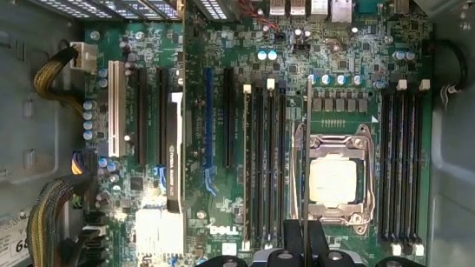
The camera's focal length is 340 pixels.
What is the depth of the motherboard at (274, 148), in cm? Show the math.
Real size ≈ 30.5 cm
Endpoints: (98, 160), (430, 138)
Size in pixels = √((430 − 98)² + (160 − 138)²) = 333 px
Depth = focal length × real size / size in pixels = 340 × 30.5 / 333 = 31.1 cm
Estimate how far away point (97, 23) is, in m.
0.31
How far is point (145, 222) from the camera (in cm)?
31.3
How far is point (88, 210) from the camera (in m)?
0.31
